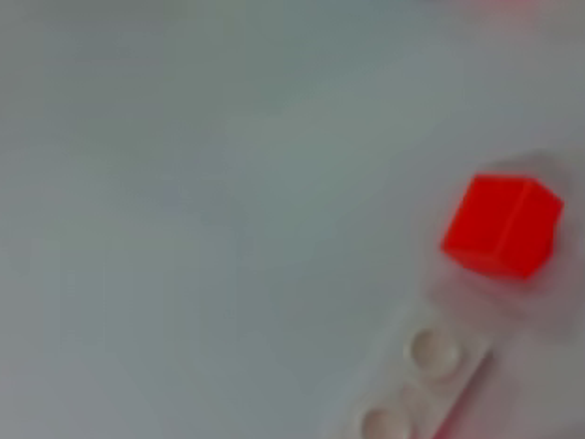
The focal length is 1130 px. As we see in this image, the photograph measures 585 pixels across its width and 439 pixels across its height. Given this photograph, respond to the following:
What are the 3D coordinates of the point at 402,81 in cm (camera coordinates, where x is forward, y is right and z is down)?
(21.4, 2.1, -2.6)

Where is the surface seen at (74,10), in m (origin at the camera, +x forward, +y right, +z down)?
(0.219, -0.042, -0.040)

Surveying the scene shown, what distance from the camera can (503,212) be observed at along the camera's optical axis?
19.6 cm

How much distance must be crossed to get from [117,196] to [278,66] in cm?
3.9

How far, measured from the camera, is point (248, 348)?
7.97 inches

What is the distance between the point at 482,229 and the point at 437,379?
0.027 metres

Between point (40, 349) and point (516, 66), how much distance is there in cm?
10.2

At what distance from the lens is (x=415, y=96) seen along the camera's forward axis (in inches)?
8.39

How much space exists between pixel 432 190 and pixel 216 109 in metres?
0.043

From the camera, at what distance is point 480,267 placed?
0.201 metres

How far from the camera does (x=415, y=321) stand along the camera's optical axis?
0.197 m

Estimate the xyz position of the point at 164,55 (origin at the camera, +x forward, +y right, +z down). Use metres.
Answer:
(0.216, -0.024, -0.031)

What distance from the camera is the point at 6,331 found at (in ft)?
0.670

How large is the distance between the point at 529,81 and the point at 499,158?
0.053ft

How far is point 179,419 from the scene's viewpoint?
200mm

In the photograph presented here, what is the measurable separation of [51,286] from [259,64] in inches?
2.23

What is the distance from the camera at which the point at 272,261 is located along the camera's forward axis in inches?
8.12

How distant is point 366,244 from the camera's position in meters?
0.207
